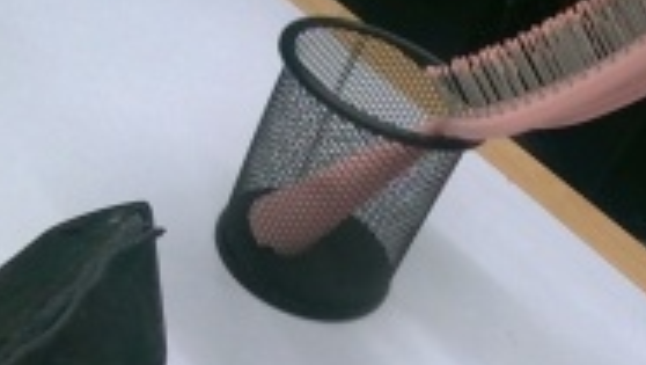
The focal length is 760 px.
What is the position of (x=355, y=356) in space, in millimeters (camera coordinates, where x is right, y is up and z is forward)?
(14, -71, 309)

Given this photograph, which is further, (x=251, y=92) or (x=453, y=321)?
(x=251, y=92)

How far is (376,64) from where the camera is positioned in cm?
33.9

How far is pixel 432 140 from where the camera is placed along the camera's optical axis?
26.9 cm

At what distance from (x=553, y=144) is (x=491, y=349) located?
5.721ft

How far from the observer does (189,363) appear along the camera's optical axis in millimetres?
278

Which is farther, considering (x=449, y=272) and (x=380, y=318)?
(x=449, y=272)

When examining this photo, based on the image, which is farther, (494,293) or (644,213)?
(644,213)

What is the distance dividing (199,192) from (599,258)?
24.4cm

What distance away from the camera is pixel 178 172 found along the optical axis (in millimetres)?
368

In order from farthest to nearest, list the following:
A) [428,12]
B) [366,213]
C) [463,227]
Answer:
[428,12], [463,227], [366,213]

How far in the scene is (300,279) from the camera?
1.013 feet

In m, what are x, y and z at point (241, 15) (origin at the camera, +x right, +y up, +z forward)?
(-0.055, 0.116, 0.538)

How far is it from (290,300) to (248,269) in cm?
2.2

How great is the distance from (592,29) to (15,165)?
239 millimetres

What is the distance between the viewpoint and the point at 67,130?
1.192 feet

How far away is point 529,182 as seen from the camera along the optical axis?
1.752 ft

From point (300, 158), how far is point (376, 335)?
8.9 cm

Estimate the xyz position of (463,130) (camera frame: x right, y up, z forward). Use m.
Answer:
(0.047, 0.017, 0.249)

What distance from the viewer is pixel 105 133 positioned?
373mm

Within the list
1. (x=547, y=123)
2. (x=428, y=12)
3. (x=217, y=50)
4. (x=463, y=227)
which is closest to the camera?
(x=547, y=123)

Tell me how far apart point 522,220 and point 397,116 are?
14.4cm

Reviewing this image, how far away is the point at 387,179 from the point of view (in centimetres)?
28.1
